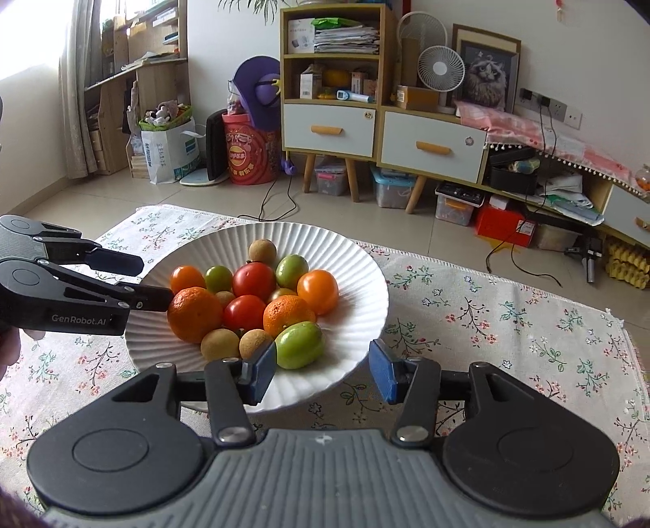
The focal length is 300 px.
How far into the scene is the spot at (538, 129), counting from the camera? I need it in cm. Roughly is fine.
74 centimeters

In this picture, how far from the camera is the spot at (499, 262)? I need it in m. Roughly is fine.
0.88 meters

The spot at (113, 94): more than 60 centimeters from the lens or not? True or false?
true

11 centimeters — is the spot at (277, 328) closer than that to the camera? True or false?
false

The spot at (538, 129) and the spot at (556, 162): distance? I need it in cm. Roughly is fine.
13 centimeters

